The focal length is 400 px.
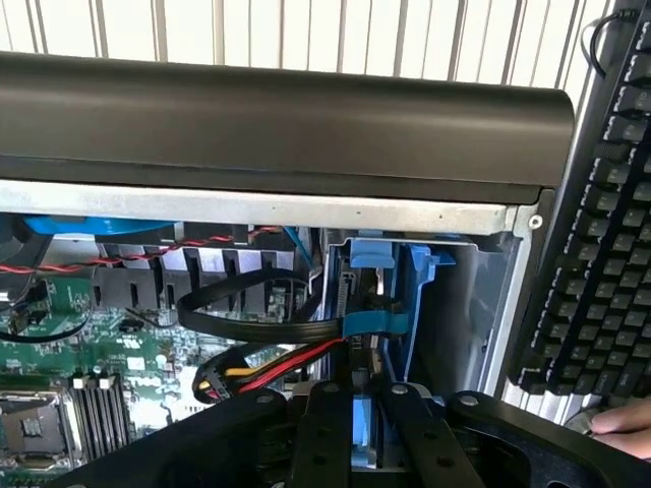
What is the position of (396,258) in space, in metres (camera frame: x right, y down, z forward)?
(0.035, 0.005, 0.198)

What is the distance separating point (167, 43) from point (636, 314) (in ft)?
1.339

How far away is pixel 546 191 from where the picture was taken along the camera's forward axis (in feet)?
0.444

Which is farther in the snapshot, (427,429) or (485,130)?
(485,130)

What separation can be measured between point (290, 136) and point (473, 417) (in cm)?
9.4

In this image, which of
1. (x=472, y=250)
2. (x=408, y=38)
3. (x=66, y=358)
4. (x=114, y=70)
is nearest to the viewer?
(x=114, y=70)

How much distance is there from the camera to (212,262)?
218 millimetres

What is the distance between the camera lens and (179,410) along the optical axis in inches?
13.78

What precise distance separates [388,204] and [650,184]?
250 millimetres

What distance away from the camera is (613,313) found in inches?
12.43

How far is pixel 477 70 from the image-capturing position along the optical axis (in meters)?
0.283

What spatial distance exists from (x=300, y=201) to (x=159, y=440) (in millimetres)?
80

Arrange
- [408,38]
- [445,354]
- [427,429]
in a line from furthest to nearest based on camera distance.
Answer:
[408,38]
[445,354]
[427,429]

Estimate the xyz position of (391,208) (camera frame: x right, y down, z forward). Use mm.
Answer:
(22, -13, 135)

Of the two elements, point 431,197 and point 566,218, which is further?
point 566,218

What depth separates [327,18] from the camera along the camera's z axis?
268mm

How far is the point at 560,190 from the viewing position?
316mm

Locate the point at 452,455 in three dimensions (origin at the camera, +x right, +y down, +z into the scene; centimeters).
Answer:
(2.5, 4.0, 7.7)

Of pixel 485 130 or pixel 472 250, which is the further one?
pixel 472 250

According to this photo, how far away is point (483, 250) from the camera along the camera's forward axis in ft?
0.515

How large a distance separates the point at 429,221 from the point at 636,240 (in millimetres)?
252

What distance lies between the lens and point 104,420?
34.9 centimetres

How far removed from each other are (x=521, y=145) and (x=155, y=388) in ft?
1.105
